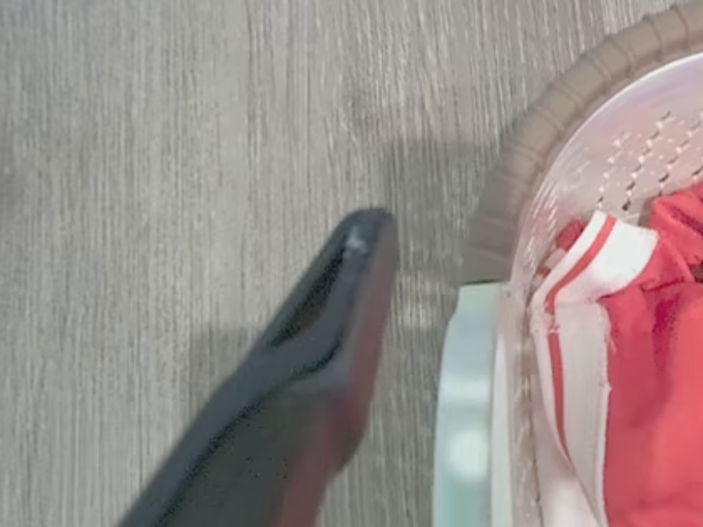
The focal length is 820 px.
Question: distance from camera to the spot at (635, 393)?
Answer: around 24.1 centimetres

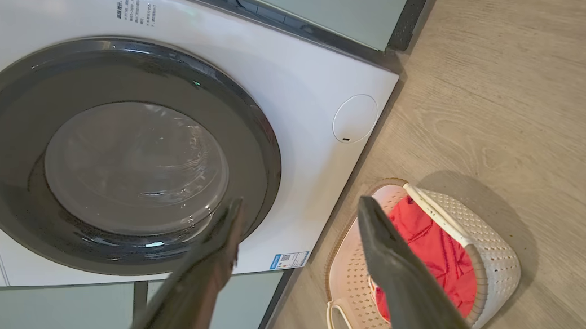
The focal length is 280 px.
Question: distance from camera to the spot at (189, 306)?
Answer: around 7.0 centimetres

